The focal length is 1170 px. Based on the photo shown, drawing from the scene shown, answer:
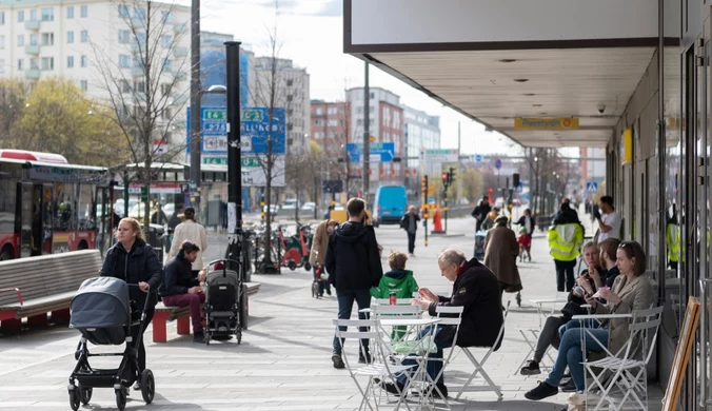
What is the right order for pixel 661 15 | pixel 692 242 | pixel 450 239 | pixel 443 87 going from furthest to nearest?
pixel 450 239 → pixel 443 87 → pixel 661 15 → pixel 692 242

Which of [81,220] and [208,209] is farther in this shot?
[208,209]

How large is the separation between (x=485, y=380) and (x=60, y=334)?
7.25 metres

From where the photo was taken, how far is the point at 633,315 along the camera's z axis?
8992mm

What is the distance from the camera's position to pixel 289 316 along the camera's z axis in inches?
715

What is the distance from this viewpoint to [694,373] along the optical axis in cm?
764

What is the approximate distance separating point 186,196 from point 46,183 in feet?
32.1

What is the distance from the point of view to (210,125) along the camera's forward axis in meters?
25.8

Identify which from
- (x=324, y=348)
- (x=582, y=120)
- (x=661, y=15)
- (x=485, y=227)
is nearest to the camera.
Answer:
(x=661, y=15)

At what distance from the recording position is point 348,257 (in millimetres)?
12148

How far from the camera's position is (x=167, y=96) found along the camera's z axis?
23.9 metres

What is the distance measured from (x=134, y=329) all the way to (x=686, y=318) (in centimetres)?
499

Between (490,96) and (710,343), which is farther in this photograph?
(490,96)

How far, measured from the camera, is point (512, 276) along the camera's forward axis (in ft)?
56.1

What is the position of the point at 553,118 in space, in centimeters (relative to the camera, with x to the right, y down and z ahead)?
(424, -187, 2523)

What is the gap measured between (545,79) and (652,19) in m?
4.31

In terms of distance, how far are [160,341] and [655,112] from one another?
6.61 meters

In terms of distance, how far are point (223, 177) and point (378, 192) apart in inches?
1643

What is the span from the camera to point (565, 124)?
83.0ft

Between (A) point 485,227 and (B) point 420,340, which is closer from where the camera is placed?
(B) point 420,340

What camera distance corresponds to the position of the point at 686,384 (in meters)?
8.10

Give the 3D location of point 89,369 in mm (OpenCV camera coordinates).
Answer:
(-2256, 1384, 9922)

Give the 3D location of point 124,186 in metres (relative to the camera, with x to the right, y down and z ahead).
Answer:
(-5.65, -0.48, 28.67)
